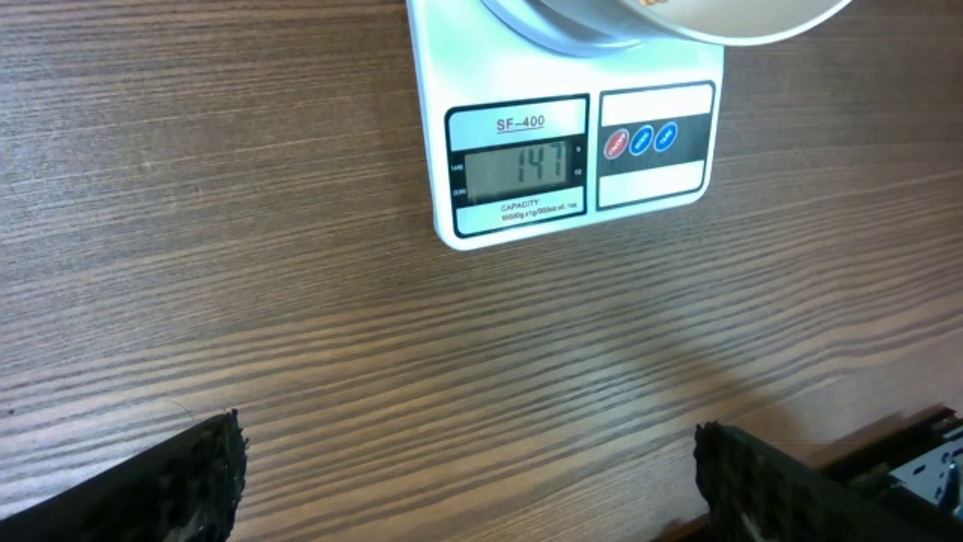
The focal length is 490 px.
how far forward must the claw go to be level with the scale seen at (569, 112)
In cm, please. Roughly 15.1 cm.
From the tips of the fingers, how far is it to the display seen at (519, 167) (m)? Roughly 0.143 m.
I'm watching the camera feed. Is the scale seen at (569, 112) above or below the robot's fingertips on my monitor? Above.
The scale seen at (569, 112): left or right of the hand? Right.
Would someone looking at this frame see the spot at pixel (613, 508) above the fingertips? No.
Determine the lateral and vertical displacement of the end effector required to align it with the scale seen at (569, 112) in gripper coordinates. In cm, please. 3.8 cm to the right, 4.1 cm up.
